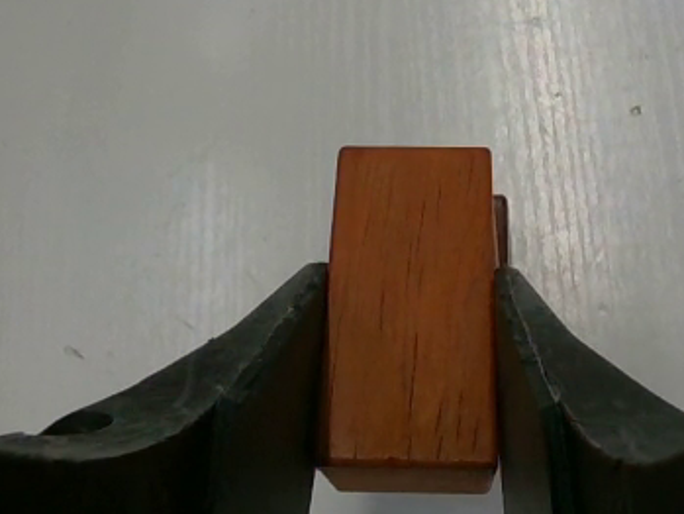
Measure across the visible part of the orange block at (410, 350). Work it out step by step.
Real size ≈ 6.1 cm
Edges: (406, 490), (416, 147)
Size in the image = sqrt((416 - 406)^2 + (490 - 147)^2) = 343 px
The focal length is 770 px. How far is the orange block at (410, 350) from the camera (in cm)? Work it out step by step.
Depth = focal length * real size / size in the image = 770 * 6.1 / 343 = 13.7 cm
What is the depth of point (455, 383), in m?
0.127
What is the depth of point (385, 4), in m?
0.239
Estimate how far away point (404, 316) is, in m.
0.133
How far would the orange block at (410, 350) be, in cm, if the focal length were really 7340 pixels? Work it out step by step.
Depth = focal length * real size / size in the image = 7340 * 6.1 / 343 = 130.5 cm
